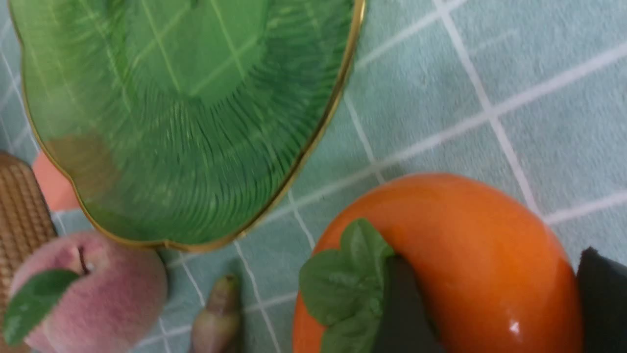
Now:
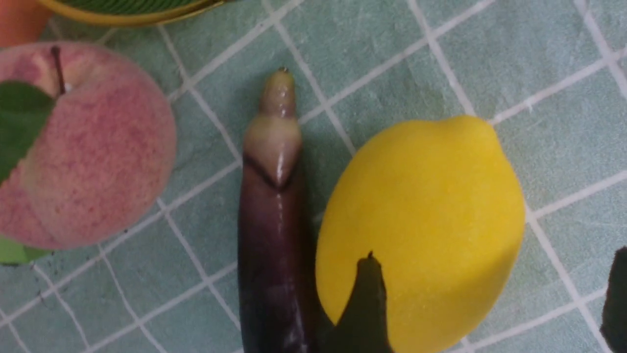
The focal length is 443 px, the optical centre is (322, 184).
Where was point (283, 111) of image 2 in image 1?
[221, 310]
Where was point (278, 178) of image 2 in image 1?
out of view
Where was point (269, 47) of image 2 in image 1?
[229, 251]
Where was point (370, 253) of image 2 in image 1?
out of view
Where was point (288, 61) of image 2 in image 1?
[241, 266]
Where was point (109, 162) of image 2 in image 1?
[92, 332]
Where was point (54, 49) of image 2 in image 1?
[83, 243]
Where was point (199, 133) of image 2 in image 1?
[186, 291]
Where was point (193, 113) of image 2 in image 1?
[184, 277]
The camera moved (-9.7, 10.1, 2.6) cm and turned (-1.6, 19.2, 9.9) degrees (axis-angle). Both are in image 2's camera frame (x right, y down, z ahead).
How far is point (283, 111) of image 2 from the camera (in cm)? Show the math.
Match in image 1: (221, 310)
Lens distortion: small
Corrected for the turn = (221, 310) rotated by (1.6, -19.2, -9.9) degrees = (75, 344)
Parallax in y = 344 - 111 = 233 px
Pixels from centre = 344 - 184 = 160 px
Depth = (focal length * move down - pixels from centre * move ahead) / parallax = (443 * 10.1 - 160 * 2.6) / 233 = (4474.3 - 416) / 233 = 4058.3 / 233 = 17.4 cm
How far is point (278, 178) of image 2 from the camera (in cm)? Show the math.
Match in image 1: out of view, so can't triangulate
Depth by eye: about 17.0 cm
